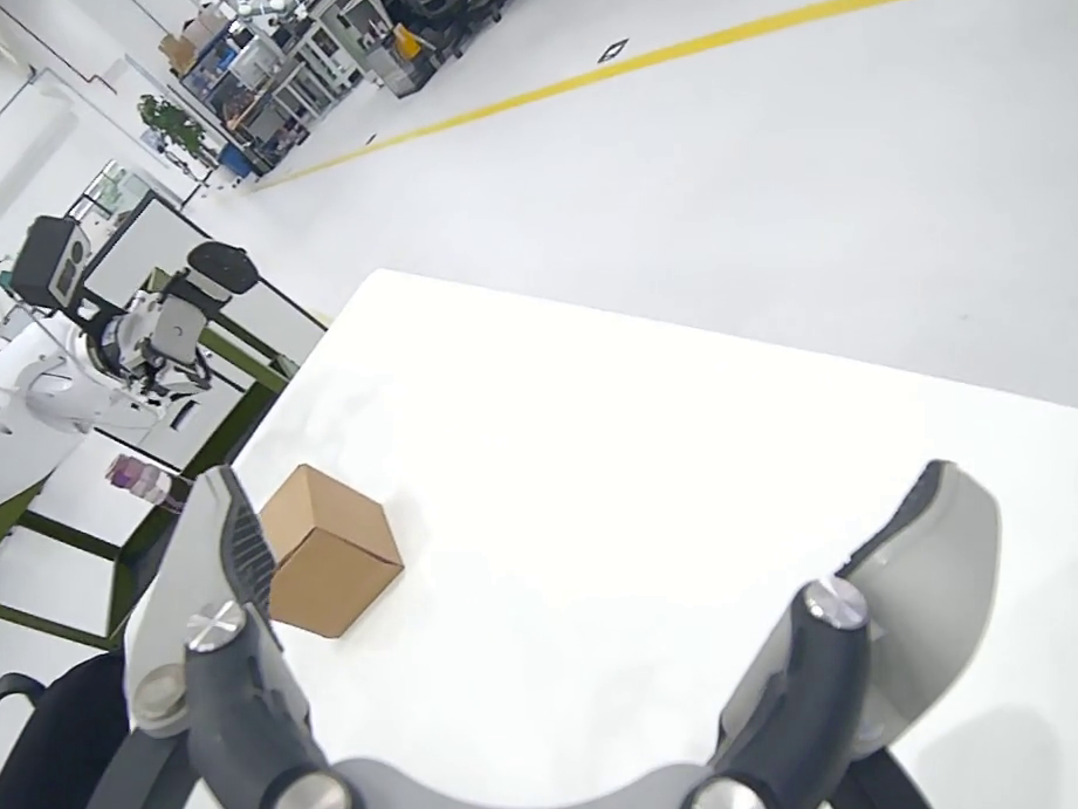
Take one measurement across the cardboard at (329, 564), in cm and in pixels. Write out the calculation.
True size ≈ 11.6 cm
Endpoints: (263, 508), (373, 601)
Size in the image = √((373 - 263)² + (601 - 508)²) = 144 px
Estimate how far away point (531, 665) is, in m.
0.31
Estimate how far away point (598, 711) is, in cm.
27.4
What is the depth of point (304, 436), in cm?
64.6
